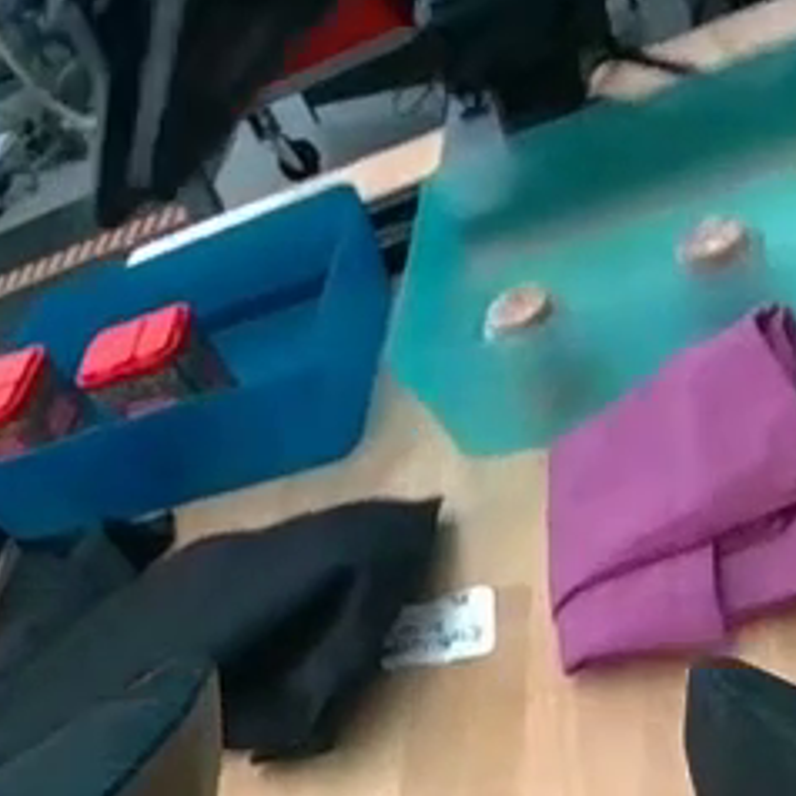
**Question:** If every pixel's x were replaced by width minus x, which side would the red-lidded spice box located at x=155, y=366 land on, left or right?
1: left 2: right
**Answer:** 2

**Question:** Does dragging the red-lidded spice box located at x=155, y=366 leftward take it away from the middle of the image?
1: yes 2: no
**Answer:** 1

